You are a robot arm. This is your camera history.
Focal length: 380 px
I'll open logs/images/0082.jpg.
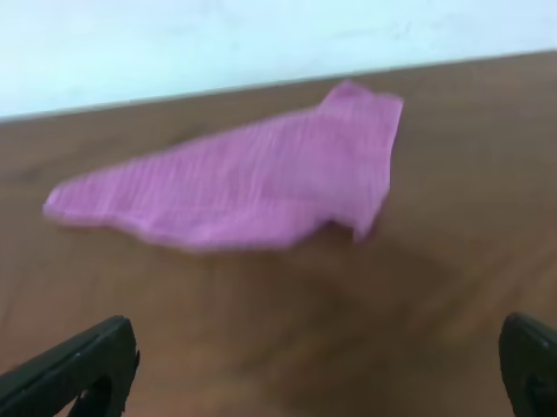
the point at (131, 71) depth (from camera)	43.7 centimetres
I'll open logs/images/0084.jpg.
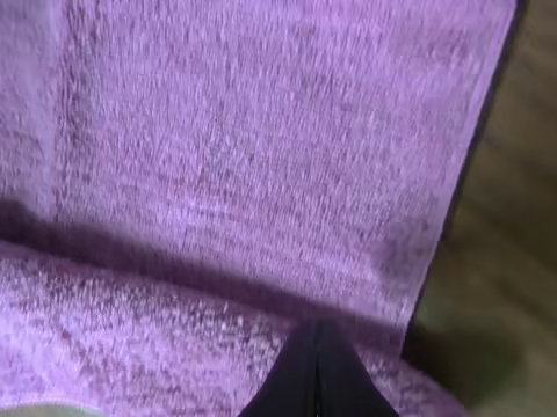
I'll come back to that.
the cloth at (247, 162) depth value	12.7 centimetres
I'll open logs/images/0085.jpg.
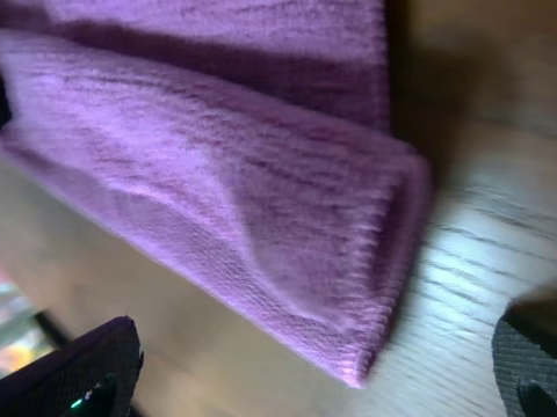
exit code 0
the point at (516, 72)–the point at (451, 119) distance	1.5 centimetres
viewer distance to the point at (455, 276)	9.4 centimetres
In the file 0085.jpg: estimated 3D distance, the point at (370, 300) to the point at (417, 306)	2.7 centimetres
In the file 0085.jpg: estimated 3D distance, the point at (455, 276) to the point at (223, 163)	6.8 centimetres
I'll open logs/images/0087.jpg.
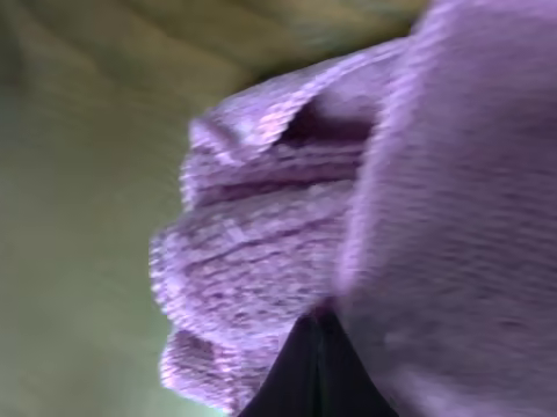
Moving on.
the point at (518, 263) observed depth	6.6 centimetres
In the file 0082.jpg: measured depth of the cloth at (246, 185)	33.1 centimetres
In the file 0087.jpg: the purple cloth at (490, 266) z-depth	6.8 centimetres
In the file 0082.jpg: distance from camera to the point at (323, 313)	26.2 centimetres
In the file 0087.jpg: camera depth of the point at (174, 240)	9.6 centimetres
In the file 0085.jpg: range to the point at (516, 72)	6.7 centimetres
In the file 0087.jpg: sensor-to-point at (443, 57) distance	6.9 centimetres
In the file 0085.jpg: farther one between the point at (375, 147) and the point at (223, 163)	the point at (223, 163)
